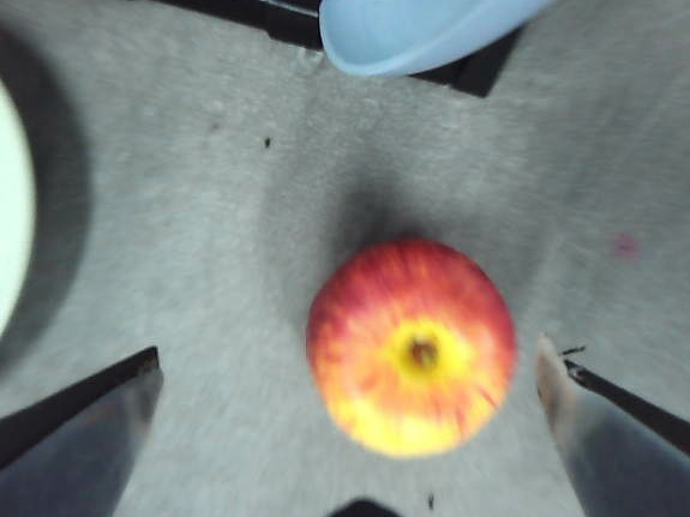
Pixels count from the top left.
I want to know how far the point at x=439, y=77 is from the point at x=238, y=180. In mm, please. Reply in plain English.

My estimate is 99 millimeters.

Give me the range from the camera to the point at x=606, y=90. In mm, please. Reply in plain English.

About 237 millimeters from the camera.

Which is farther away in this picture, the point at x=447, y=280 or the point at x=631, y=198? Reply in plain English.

Farther: the point at x=631, y=198

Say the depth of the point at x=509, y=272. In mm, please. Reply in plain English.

It's roughly 231 millimeters from the lens.

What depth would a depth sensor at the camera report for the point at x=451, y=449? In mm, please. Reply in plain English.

It's 226 millimeters away.

